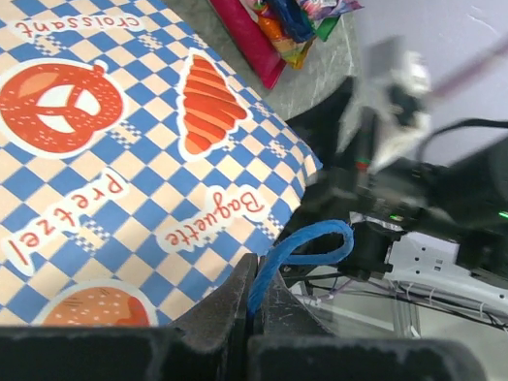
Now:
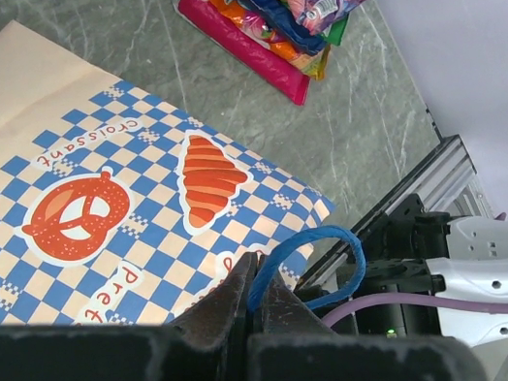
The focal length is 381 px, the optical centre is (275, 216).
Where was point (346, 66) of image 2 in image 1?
[316, 69]
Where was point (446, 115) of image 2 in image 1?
hidden
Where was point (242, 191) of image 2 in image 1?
[241, 128]
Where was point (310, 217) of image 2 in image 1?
[300, 171]
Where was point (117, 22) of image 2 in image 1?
out of view
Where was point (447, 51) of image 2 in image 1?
hidden
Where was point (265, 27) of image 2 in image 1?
out of view
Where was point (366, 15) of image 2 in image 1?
[345, 29]
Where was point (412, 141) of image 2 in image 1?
hidden
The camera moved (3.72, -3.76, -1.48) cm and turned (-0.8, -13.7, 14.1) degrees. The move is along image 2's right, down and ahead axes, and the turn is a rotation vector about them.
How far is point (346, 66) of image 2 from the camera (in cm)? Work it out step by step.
Same point in image 1: (316, 69)
Lens distortion: small
Corrected for the turn = (316, 69) rotated by (0.8, 13.7, -14.1) degrees = (371, 39)
Shift in y = 39 - 66 = -27 px
Pixels from centre = 39 - 216 = -177 px
Depth = (focal length * move down - pixels from centre * move ahead) / shift = (381 * (-3.76) - (-177) * (-1.48)) / (-27) = (-1432.56 - 261.96) / (-27) = -1694.52 / (-27) = 62.8 cm
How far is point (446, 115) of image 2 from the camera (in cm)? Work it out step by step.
Same point in image 1: hidden, so can't triangulate
Depth ~ 76.2 cm
